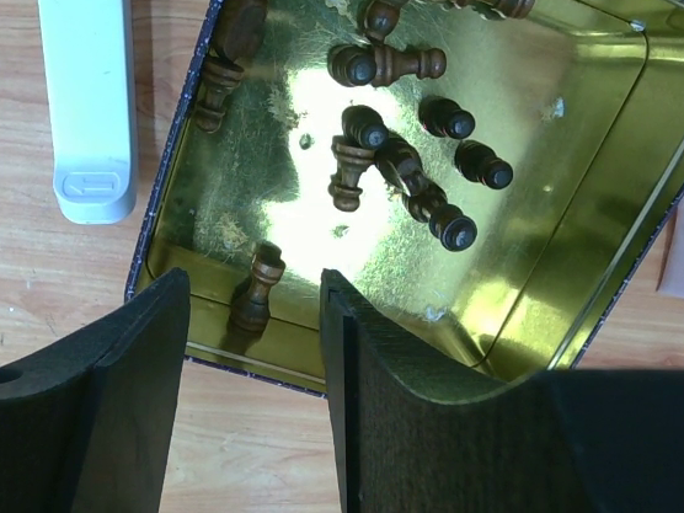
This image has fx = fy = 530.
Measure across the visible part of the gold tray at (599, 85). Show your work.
Actual span ≈ 16.4 cm
Edges: (230, 100), (655, 234)
Span in the image = √((655 − 230)² + (234 − 100)²) = 446 px
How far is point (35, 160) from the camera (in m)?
0.219
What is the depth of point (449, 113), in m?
0.198
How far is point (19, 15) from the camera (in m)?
0.201
